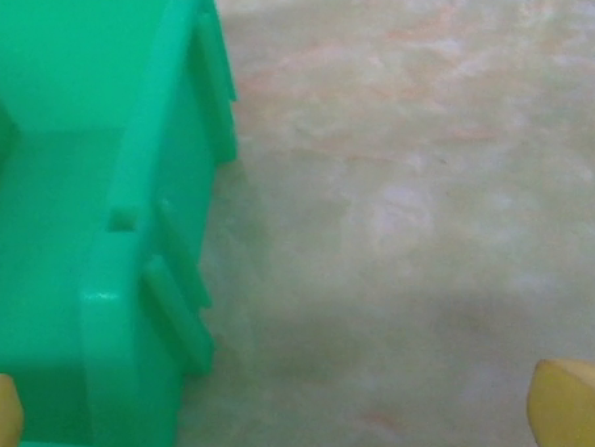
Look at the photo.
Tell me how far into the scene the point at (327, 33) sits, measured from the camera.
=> Approx. 0.265 m.
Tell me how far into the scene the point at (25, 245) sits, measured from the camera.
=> Approx. 0.198 m.
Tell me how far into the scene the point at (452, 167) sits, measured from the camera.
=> Approx. 0.204 m.
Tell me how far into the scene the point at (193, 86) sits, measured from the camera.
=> Approx. 0.164 m.
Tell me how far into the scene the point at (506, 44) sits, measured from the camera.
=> Approx. 0.245 m.
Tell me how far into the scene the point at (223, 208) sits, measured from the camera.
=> Approx. 0.203 m.
